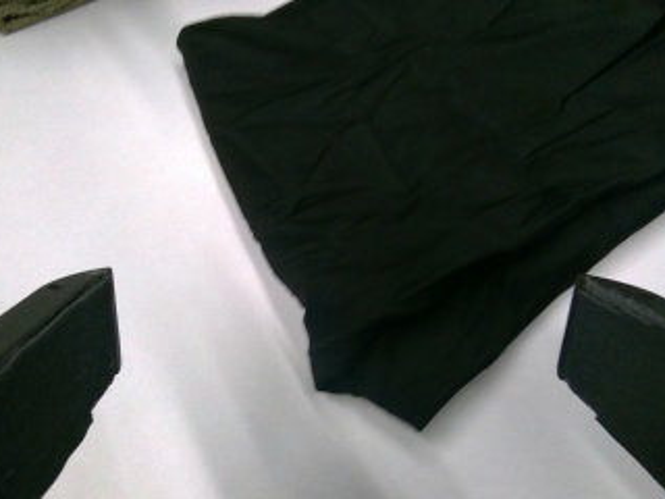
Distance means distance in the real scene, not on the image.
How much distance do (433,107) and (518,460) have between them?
0.146 m

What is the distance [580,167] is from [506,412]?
100 mm

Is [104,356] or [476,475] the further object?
[476,475]

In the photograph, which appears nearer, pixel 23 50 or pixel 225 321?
pixel 225 321

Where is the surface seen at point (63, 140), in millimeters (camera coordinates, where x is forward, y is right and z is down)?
(226, -142, -58)

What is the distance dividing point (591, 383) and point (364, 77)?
0.582 ft

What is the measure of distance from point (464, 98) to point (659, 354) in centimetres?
15.9

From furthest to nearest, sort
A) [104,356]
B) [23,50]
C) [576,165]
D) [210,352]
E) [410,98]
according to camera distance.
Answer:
[23,50] → [410,98] → [576,165] → [210,352] → [104,356]

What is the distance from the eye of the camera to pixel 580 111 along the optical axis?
199mm

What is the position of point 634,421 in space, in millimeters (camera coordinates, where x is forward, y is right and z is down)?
(82, 51, 29)

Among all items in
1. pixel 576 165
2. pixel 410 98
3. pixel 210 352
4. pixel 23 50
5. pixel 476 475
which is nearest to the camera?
pixel 476 475

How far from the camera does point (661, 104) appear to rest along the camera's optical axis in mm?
199

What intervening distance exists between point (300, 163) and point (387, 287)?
2.78 inches

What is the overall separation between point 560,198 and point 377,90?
0.312 ft

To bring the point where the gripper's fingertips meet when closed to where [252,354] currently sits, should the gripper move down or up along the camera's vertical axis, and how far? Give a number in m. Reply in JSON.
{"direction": "down", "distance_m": 0.030}

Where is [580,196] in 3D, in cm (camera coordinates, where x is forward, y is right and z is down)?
(17.5, 9.1, -2.0)

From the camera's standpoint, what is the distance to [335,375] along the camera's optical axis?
0.479 feet

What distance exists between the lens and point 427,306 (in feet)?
0.501

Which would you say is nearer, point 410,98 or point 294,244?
point 294,244

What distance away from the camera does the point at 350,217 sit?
17.6 centimetres

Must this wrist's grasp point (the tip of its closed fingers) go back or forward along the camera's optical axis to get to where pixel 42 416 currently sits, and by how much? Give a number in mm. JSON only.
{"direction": "back", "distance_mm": 60}

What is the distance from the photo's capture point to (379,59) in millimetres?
231

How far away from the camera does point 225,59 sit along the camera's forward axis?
0.778 feet

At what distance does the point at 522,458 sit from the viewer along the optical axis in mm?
137

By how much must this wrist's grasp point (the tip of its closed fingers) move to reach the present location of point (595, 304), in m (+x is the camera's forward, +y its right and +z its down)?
(-0.027, 0.049, 0.003)

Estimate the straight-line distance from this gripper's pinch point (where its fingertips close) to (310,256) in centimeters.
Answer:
5.5

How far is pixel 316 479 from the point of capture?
0.441 feet
